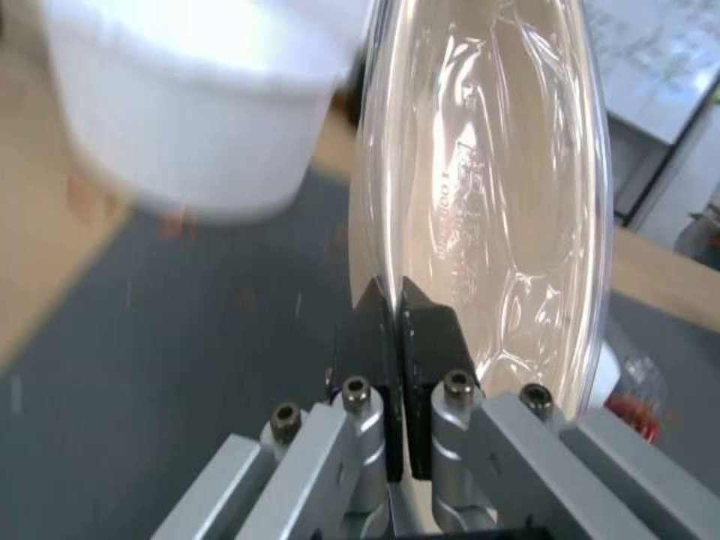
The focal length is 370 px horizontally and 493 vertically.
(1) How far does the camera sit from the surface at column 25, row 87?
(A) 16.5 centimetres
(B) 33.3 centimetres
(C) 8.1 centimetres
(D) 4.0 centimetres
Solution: (B)
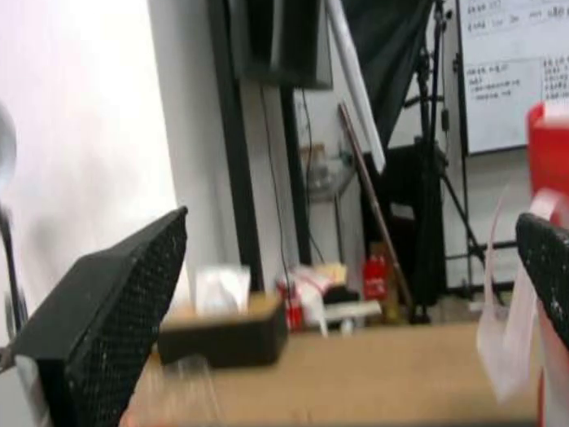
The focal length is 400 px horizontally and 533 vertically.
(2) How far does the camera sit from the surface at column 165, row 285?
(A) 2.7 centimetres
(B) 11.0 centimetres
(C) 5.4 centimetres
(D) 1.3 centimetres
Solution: (B)
